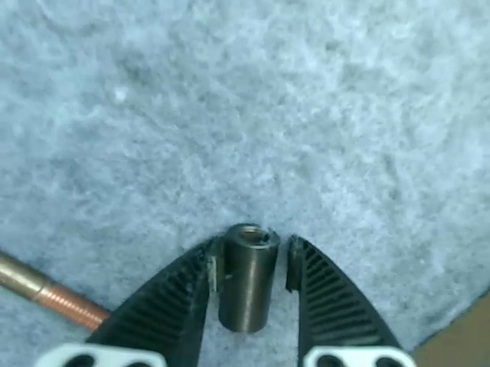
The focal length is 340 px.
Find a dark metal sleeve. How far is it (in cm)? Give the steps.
Location: (250, 246)
Edge pixels: (237, 331), (254, 225)
Size in the image = √((254 − 237)² + (331 − 225)²) = 107 px
Real size ≈ 3.5 cm
Distance = focal length × real size / size in the image = 340 × 3.5 / 107 = 11.1 cm
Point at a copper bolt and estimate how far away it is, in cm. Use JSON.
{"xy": [19, 278], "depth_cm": 11.8}
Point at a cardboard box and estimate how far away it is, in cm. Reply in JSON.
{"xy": [462, 345], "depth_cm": 12.3}
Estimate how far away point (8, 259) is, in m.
0.12
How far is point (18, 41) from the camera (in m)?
0.10
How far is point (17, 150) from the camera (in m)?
0.11
